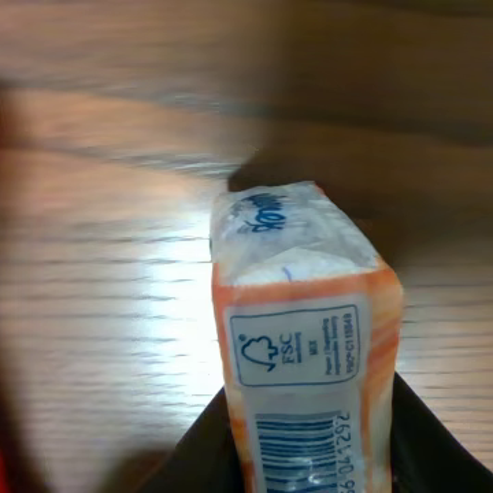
Need to align with the packet located at 308,300: what's my horizontal and vertical correction? Answer in inches. Answer in JSON. Use signs: + is left and down.
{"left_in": 0.0, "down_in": -1.5}

